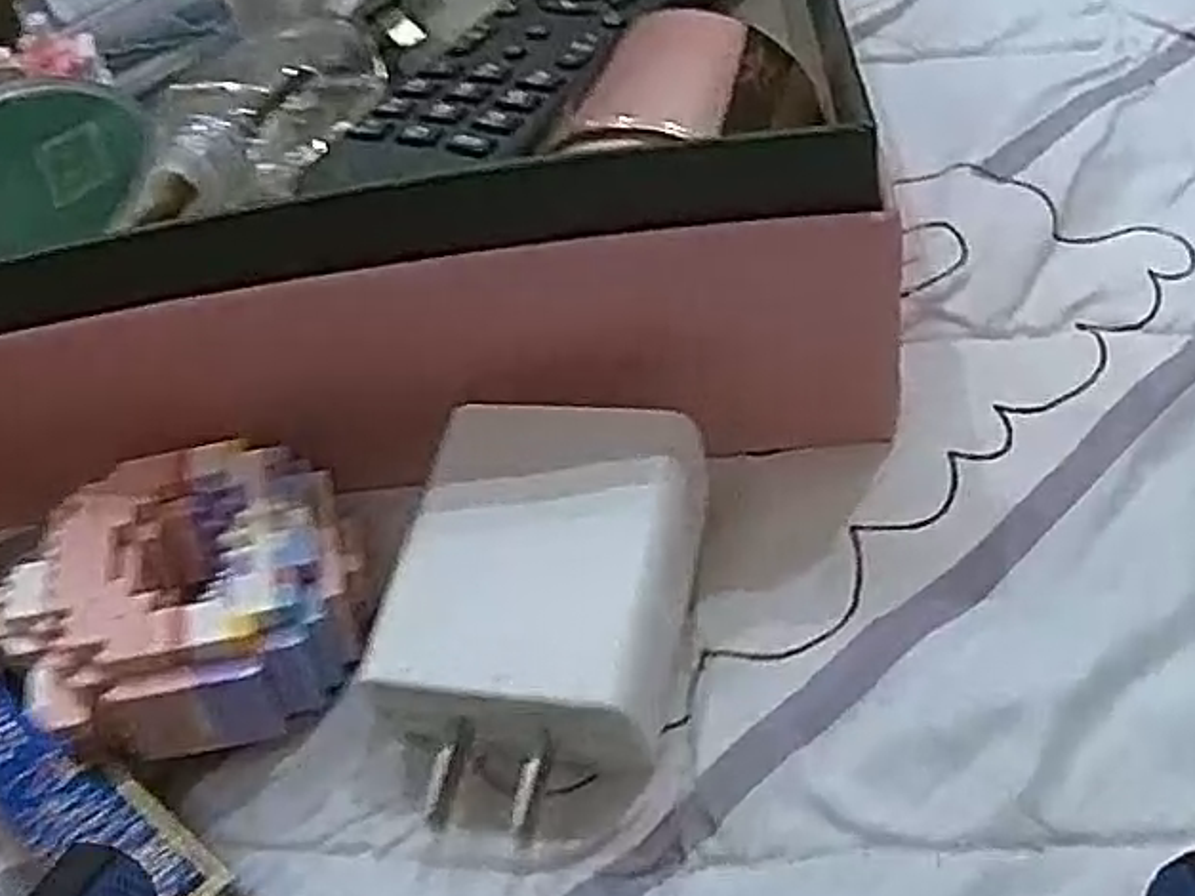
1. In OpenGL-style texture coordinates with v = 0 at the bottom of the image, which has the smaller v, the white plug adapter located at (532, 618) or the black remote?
The white plug adapter
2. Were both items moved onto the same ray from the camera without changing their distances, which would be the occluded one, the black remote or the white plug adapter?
The black remote
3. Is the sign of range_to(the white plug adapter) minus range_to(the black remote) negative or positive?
Negative
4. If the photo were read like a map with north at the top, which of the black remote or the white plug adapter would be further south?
The white plug adapter
